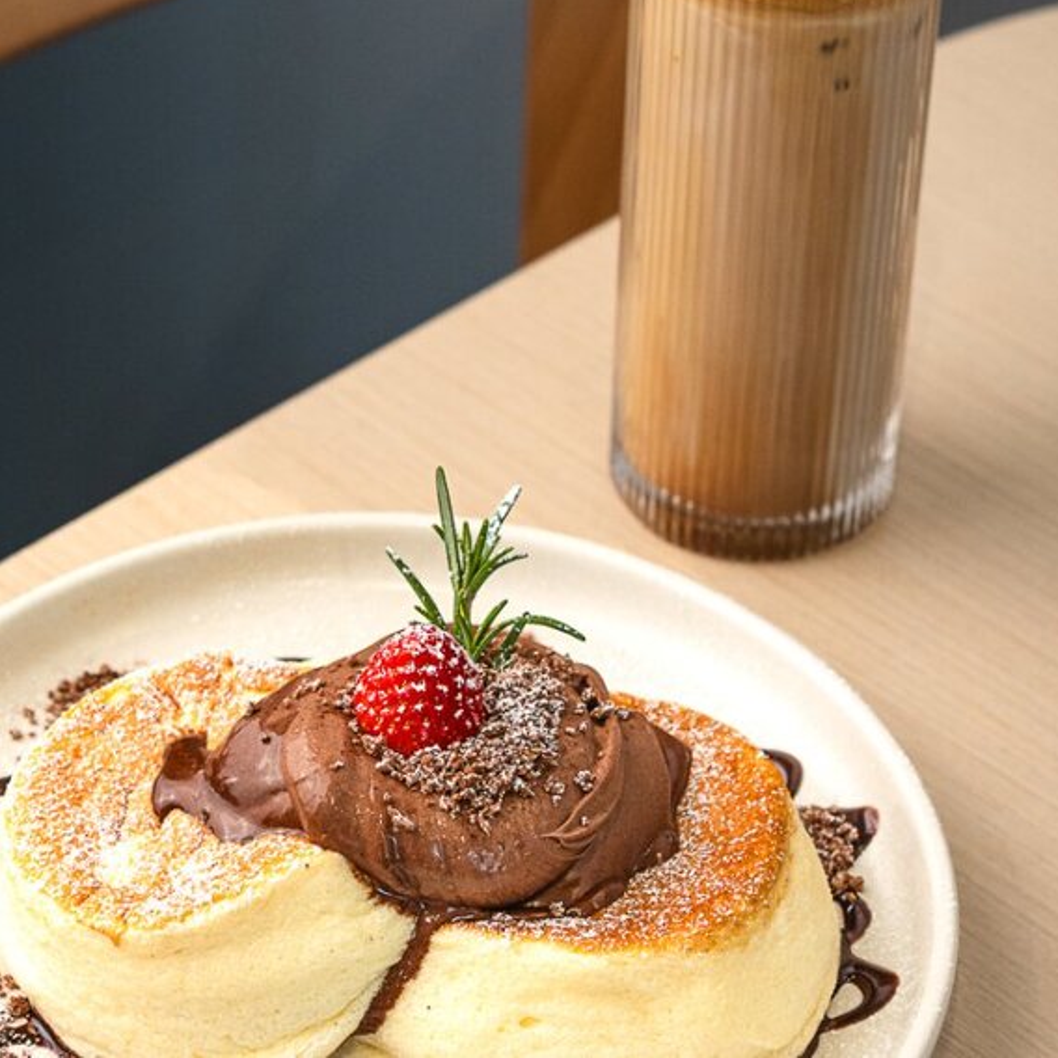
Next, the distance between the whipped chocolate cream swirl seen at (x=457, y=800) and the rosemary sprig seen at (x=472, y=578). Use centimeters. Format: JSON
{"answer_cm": 5.5}

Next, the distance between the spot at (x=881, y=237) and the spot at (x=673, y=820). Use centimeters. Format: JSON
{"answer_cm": 16.7}

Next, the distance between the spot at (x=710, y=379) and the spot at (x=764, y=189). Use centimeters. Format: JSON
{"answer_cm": 5.6}

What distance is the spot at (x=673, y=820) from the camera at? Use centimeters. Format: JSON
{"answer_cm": 65.0}

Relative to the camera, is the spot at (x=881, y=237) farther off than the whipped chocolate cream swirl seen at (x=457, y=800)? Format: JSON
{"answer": true}

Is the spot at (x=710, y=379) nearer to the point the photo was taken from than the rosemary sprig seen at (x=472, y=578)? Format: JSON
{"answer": false}

